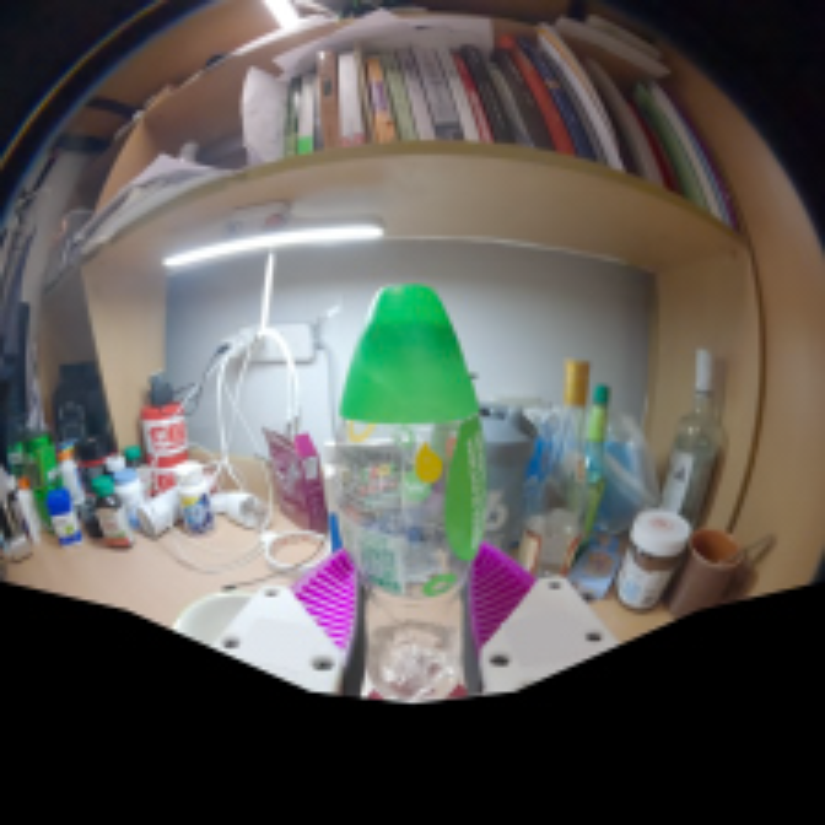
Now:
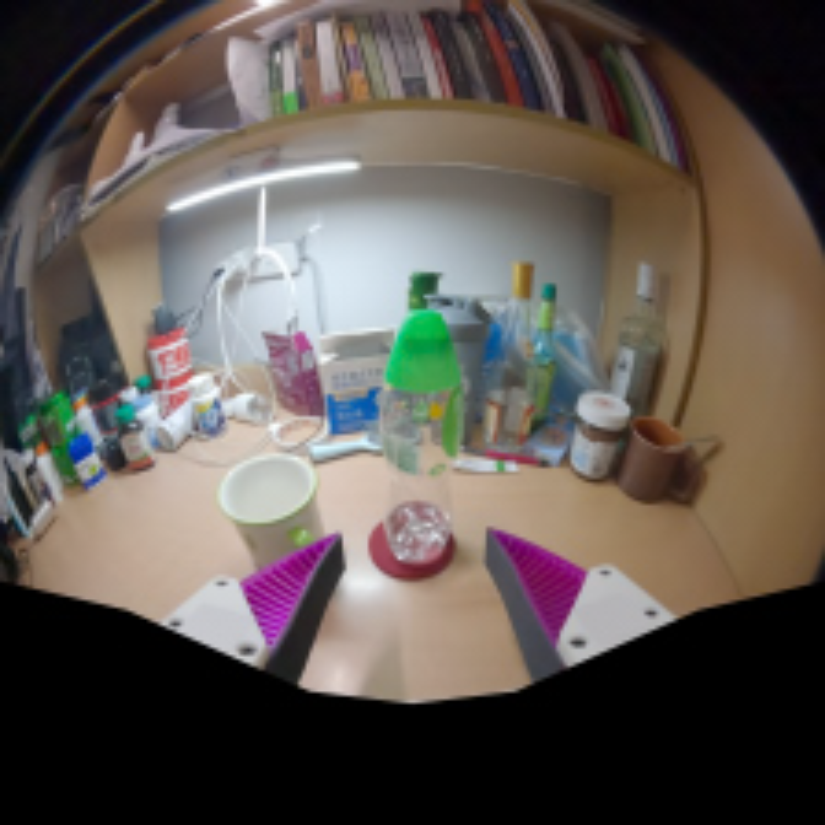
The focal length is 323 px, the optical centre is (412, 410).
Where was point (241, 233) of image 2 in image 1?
[251, 309]
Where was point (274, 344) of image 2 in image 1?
[275, 441]
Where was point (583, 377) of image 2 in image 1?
[634, 492]
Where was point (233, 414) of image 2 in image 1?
[225, 511]
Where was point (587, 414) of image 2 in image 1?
[643, 540]
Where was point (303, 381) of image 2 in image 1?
[305, 490]
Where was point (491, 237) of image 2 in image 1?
[527, 330]
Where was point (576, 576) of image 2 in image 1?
on the gripper
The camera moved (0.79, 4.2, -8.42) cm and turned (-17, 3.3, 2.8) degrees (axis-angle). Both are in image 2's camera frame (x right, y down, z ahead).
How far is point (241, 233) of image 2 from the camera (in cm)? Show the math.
Same point in image 1: (251, 309)
Lens distortion: too large to triangulate
Depth by eye ≈ 58.2 cm
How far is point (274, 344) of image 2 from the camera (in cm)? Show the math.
Same point in image 1: (275, 441)
Lens distortion: too large to triangulate
Depth by eye ≈ 51.2 cm
